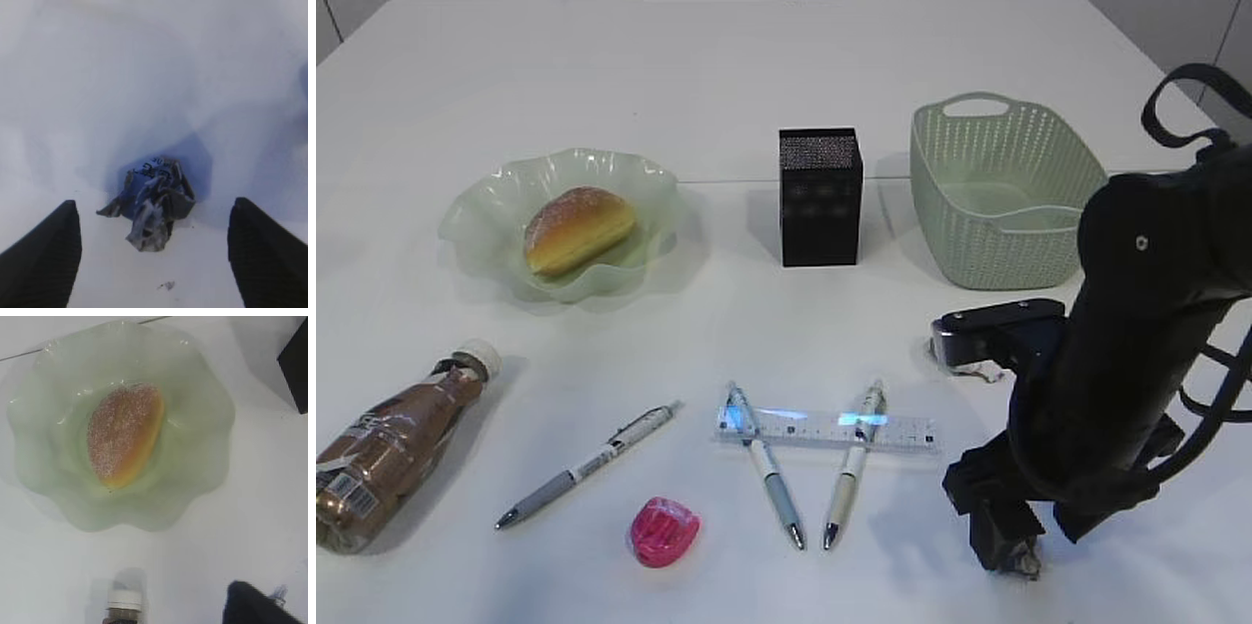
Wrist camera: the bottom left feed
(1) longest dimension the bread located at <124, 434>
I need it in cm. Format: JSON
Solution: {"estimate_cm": 10.3}
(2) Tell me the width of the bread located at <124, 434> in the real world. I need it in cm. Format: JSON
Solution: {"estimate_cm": 6.8}
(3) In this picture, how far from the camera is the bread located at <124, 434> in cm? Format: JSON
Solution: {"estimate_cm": 41.3}
